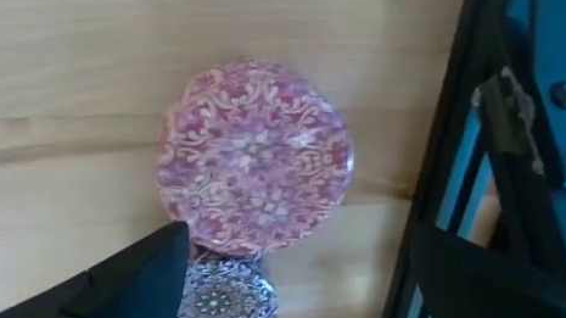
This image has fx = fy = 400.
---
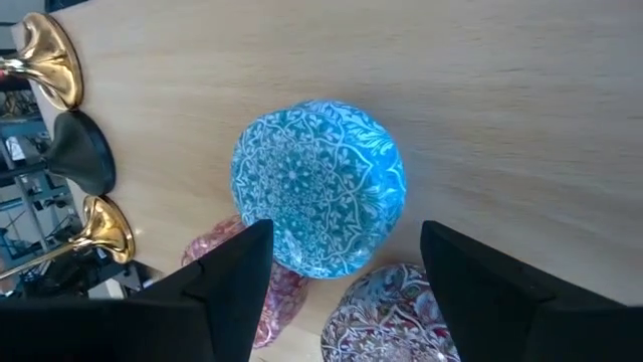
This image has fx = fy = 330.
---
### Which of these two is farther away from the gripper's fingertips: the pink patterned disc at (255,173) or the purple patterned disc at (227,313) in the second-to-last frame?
purple patterned disc

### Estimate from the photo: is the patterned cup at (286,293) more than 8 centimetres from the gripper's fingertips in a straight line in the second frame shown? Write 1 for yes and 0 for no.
0

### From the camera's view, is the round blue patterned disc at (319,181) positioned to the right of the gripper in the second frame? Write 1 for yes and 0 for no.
0

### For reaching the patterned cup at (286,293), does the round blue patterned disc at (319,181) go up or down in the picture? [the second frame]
down

